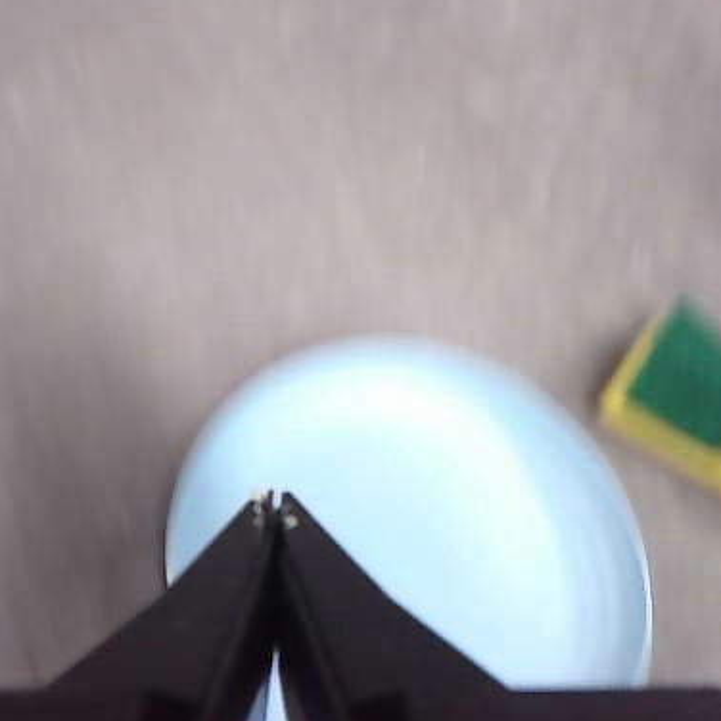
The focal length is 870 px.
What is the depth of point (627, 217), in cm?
51.1
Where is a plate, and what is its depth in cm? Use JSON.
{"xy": [474, 499], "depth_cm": 40.7}
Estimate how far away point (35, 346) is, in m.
0.448
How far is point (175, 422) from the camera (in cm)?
42.6
